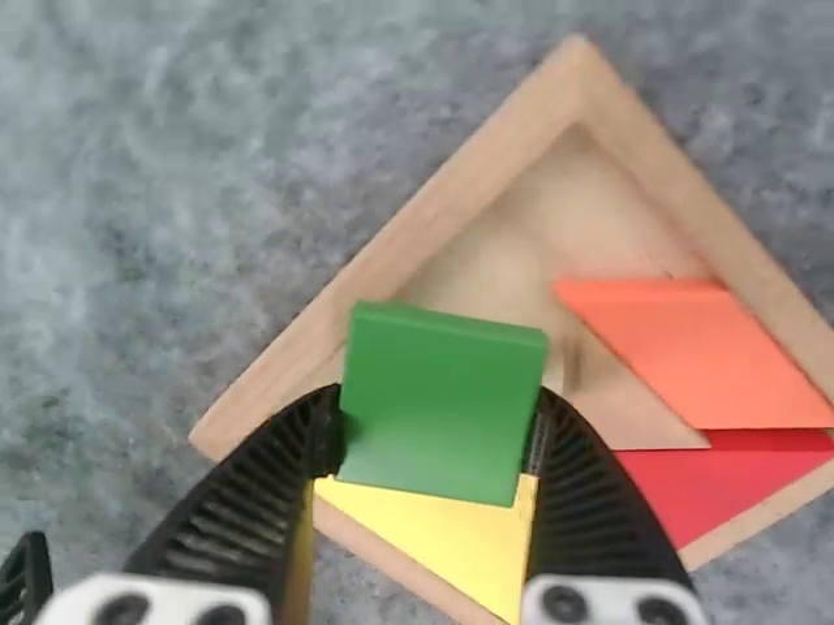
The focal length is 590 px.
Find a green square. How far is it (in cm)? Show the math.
Location: (438, 387)
Endpoints: (342, 387), (530, 419)
Span in the image = sqrt((530 - 342)^2 + (419 - 387)^2) = 191 px
Physical span ≈ 3.6 cm
Distance = focal length * physical span / span in the image = 590 * 3.6 / 191 = 11.1 cm
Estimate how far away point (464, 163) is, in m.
0.113
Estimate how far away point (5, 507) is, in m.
0.160
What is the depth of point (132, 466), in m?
0.153
